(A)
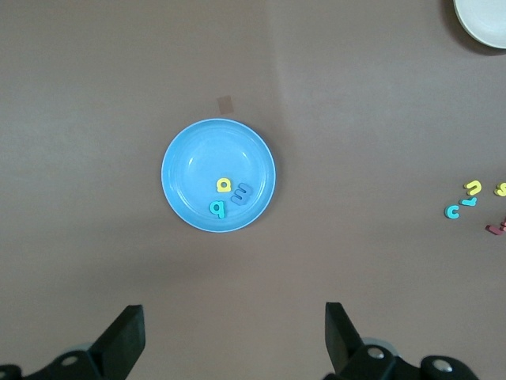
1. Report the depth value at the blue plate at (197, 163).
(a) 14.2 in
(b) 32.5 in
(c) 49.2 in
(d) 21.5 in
d
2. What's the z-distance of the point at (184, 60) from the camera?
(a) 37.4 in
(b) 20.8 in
b
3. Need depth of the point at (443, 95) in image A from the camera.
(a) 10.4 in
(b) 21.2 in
b
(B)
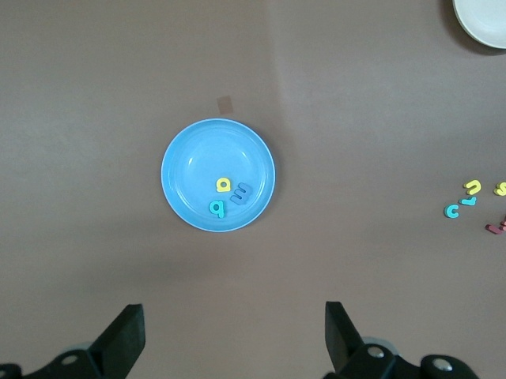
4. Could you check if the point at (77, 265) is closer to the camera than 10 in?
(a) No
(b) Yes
a
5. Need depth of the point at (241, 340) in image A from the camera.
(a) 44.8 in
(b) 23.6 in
b
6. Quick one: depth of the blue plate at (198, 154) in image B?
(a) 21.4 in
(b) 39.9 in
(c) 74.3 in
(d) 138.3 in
a
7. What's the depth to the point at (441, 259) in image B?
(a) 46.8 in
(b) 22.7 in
b
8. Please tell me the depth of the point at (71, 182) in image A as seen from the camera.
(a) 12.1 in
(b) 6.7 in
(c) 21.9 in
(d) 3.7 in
c
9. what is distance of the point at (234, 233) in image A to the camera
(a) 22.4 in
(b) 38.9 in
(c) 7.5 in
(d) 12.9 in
a
